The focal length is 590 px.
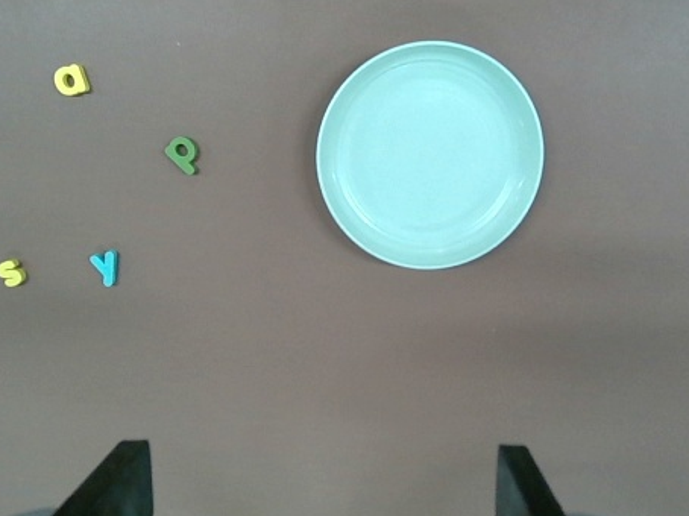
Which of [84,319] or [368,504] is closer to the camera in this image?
[84,319]

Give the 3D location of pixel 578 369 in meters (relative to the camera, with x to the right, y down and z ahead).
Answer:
(0.236, 0.112, 0.583)

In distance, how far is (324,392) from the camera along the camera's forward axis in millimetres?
599

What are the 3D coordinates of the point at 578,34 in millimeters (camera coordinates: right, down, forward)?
(205, -196, 498)

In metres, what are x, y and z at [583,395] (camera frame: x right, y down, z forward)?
(0.244, 0.140, 0.590)

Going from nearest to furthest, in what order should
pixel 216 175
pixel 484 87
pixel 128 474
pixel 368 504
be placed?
pixel 128 474 < pixel 484 87 < pixel 216 175 < pixel 368 504

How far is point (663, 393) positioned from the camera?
587 mm

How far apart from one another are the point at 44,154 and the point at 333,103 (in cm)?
27.0

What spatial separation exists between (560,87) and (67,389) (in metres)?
0.561

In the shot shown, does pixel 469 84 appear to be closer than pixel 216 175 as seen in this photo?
Yes

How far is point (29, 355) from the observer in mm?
598

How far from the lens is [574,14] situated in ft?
1.622

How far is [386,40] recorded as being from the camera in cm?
50.6

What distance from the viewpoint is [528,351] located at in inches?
22.82

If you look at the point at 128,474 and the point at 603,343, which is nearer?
the point at 128,474

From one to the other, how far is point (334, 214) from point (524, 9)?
0.242 m

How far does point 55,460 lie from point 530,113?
1.931 ft

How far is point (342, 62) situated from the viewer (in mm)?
512

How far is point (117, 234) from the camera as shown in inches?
22.09

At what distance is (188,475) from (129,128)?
362mm

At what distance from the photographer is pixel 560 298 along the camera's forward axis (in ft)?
1.850

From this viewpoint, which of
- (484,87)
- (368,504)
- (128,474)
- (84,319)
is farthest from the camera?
(368,504)

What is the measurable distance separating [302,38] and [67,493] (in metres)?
0.530
